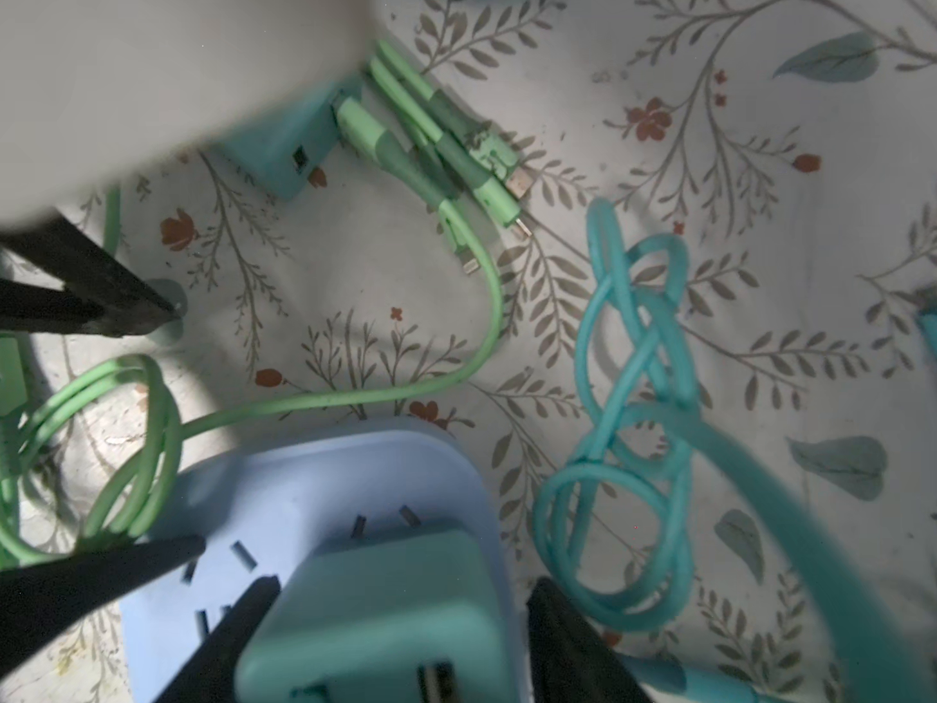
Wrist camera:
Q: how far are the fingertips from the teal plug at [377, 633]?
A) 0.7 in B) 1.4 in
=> B
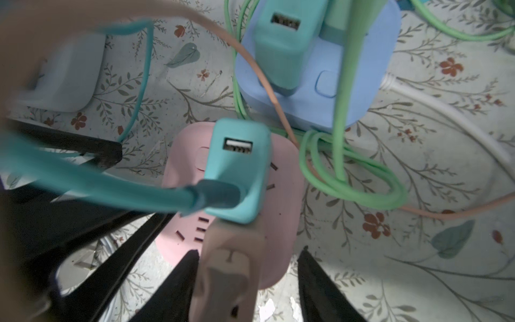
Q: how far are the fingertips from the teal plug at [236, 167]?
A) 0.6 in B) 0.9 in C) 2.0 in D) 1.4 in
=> C
